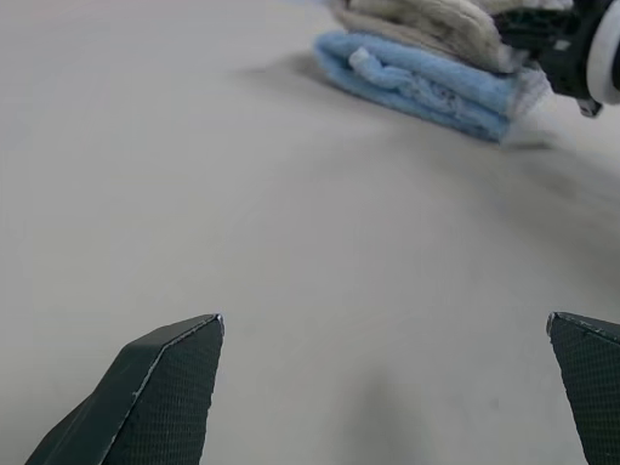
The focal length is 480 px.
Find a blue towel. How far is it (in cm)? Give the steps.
Pixel: (411, 80)
Opposite edges: (320, 65), (528, 108)
Apparent size = √((528 - 320)² + (108 - 65)²) = 212 px
True size ≈ 15.8 cm
Depth = focal length × true size / apparent size = 480 × 15.8 / 212 = 35.8 cm
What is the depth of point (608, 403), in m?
0.08
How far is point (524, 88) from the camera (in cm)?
32.3
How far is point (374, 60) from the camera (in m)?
0.34
